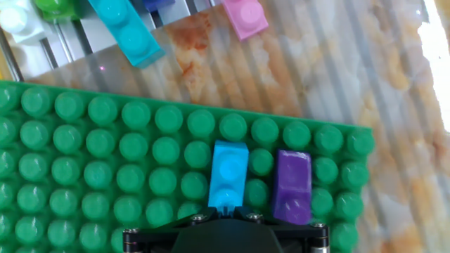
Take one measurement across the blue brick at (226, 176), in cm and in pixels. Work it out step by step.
Physical span ≈ 3.2 cm
Opposite edges: (211, 175), (245, 179)
Span in pixels = √((245 − 211)² + (179 − 175)²) = 34 px
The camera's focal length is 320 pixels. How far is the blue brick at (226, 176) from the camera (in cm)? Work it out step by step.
Distance from the camera = focal length × physical span ÷ span in pixels = 320 × 3.2 ÷ 34 = 30.1 cm
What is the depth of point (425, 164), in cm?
36.5
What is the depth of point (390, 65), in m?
0.352
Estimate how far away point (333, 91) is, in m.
0.353
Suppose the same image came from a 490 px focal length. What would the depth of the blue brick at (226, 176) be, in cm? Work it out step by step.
Distance from the camera = focal length × physical span ÷ span in pixels = 490 × 3.2 ÷ 34 = 46.1 cm
